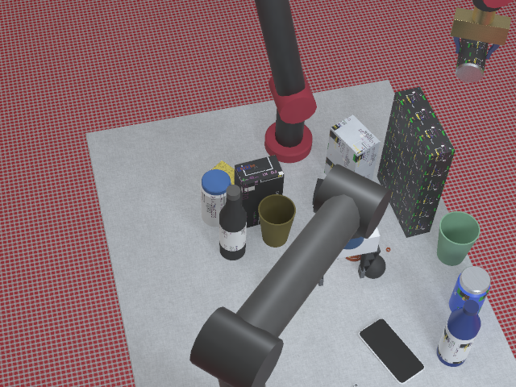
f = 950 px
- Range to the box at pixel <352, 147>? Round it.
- Around 216 centimetres
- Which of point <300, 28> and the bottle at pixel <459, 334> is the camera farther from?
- Point <300, 28>
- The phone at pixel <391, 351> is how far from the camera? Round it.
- Around 204 centimetres
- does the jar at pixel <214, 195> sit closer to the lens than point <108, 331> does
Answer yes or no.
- Yes
